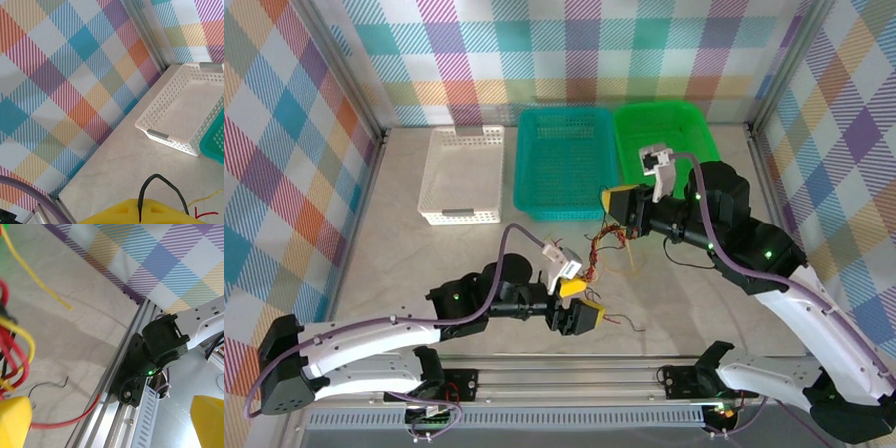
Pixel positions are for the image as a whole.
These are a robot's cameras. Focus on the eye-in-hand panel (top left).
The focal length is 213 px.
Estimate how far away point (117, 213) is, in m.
0.077
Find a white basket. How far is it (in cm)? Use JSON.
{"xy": [187, 114], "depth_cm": 67.8}
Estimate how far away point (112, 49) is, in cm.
80.9
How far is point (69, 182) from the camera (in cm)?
83.6
